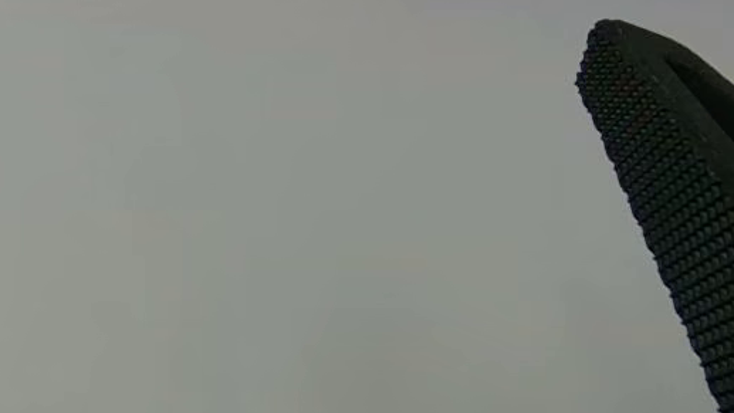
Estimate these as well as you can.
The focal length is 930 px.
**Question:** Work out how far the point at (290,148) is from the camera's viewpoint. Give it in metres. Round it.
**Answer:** I'd estimate 0.32 m.

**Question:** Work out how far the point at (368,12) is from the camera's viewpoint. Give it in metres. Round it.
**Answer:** I'd estimate 0.39 m.

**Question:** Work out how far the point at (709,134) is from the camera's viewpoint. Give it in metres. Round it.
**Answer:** I'd estimate 0.11 m.

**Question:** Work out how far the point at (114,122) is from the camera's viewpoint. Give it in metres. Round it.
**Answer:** I'd estimate 0.32 m.

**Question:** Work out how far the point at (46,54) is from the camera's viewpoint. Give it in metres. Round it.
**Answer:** I'd estimate 0.34 m.

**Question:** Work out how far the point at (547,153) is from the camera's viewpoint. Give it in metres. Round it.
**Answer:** I'd estimate 0.35 m.

